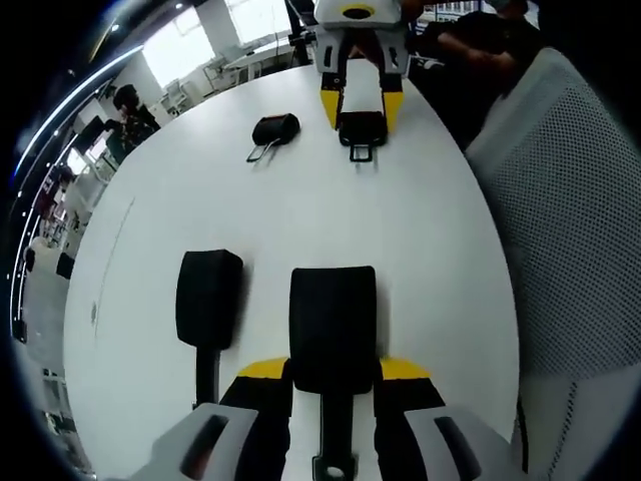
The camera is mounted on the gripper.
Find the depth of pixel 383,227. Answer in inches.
6.2
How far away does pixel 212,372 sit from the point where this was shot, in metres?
0.127
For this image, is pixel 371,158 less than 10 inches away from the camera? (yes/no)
yes
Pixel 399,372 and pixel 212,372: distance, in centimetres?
13.4
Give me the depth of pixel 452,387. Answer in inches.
4.0
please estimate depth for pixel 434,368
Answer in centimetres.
11.1
